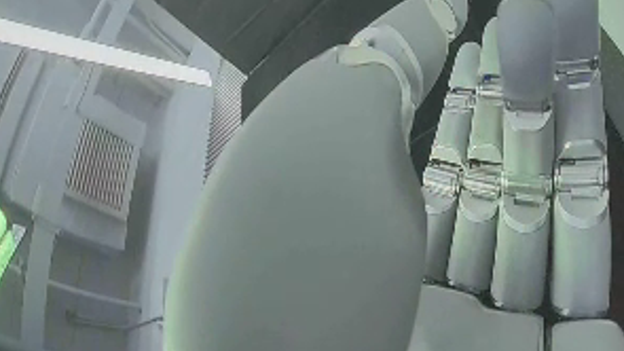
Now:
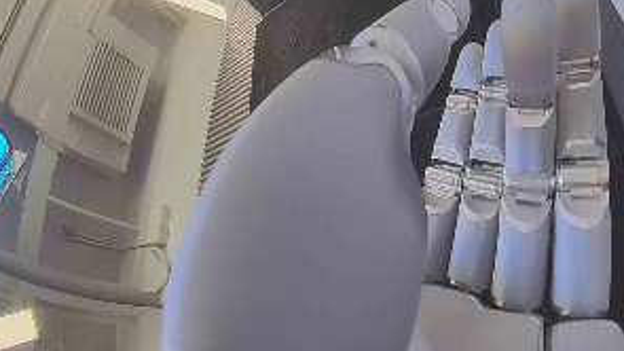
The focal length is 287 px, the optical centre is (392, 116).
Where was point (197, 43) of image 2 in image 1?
[184, 113]
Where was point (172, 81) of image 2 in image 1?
[163, 154]
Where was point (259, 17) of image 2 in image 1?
[243, 77]
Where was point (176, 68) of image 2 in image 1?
[166, 140]
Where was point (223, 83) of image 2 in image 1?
[214, 148]
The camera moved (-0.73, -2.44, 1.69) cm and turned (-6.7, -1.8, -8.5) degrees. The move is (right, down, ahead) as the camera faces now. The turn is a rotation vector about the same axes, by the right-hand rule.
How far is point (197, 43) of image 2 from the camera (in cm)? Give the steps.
Match in image 1: (184, 113)
Lens distortion: too large to triangulate
Depth: about 171.0 cm
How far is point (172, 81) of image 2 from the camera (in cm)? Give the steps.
Match in image 1: (163, 154)
Lens distortion: too large to triangulate
Depth: about 163.2 cm
